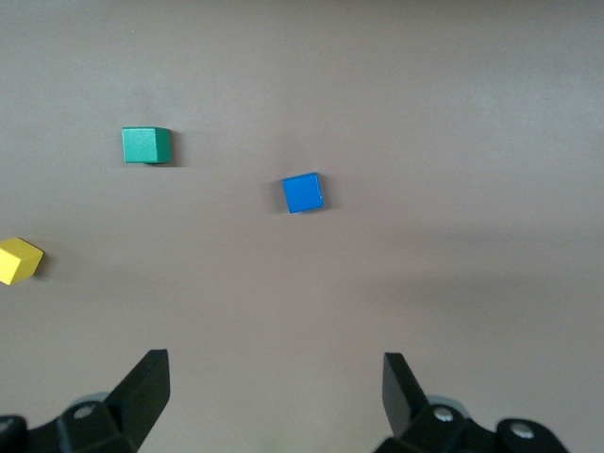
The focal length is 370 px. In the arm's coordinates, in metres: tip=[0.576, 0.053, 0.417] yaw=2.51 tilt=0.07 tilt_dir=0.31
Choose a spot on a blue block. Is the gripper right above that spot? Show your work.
Blue block: pixel (303, 189)
Spot straight below the gripper: (305, 221)
Offset right in the image ≈ -0.001 m
Offset up in the image ≈ 0.054 m
Image right, in the arm's axes = (cos(yaw), sin(yaw)) = (cos(2.51), sin(2.51)) = (-0.807, 0.590)
Image up, in the arm's axes = (-sin(yaw), cos(yaw)) = (-0.590, -0.807)
Move = offset right · image right + offset up · image up = -0.001 · (-0.807, 0.590) + 0.054 · (-0.590, -0.807) = (-0.031, -0.044) m
Goal = tip + move = (0.576, 0.053) + (-0.031, -0.044) = (0.545, 0.009) m
Distance to move = √((-0.031)² + (-0.044)²) = 0.054 m
Lined up (within 0.02 m)? 0.054 ≥ 0.02, so no
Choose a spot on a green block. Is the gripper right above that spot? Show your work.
Green block: pixel (145, 143)
Spot straight below the gripper: (305, 221)
Offset right in the image ≈ -0.219 m
Offset up in the image ≈ 0.120 m
Image right, in the arm's axes = (cos(yaw), sin(yaw)) = (cos(2.51), sin(2.51)) = (-0.807, 0.590)
Image up, in the arm's axes = (-sin(yaw), cos(yaw)) = (-0.590, -0.807)
Move = offset right · image right + offset up · image up = -0.219 · (-0.807, 0.590) + 0.120 · (-0.590, -0.807) = (0.106, -0.226) m
Goal = tip + move = (0.576, 0.053) + (0.106, -0.226) = (0.682, -0.173) m
Distance to move = √(0.106² + (-0.226)²) = 0.250 m
Lined up (within 0.02 m)? 0.250 ≥ 0.02, so no
